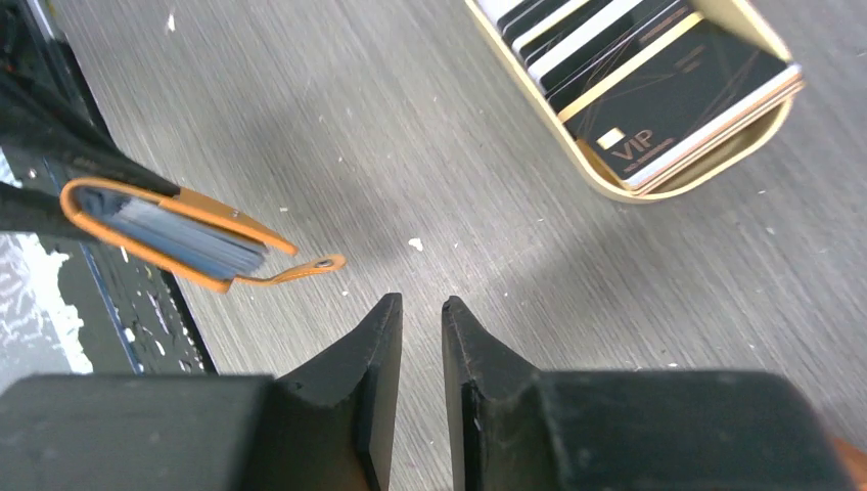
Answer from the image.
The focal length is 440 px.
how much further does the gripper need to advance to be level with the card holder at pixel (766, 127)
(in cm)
9.3 centimeters
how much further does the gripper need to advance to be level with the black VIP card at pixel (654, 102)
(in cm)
11.7 centimeters
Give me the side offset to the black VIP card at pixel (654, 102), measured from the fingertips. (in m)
right: 0.118 meters
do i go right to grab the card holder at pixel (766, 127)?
yep
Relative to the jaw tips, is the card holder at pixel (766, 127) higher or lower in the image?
higher
